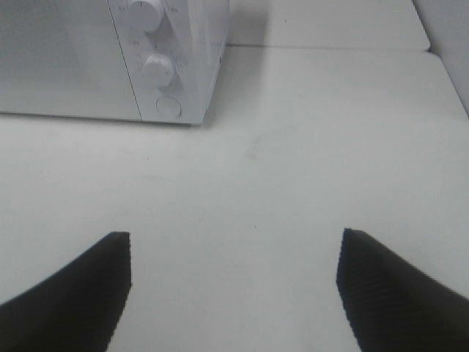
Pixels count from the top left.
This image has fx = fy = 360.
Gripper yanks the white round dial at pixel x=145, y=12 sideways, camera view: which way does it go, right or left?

Right.

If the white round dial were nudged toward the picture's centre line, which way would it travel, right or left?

Right.

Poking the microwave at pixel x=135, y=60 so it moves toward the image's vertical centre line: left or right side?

Left.

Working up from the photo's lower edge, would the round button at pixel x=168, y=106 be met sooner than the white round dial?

Yes.

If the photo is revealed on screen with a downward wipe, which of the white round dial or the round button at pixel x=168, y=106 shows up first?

The white round dial.

